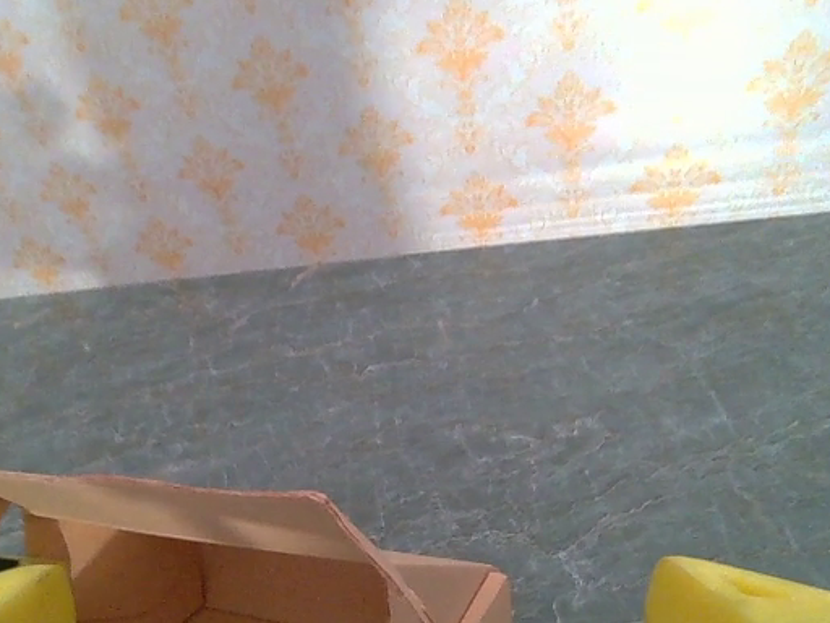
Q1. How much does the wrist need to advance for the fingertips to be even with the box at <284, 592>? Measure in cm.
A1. The box at <284, 592> is 13.4cm ahead.

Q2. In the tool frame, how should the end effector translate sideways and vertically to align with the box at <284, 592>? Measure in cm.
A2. You'd move 3.1cm left and 14.3cm down.

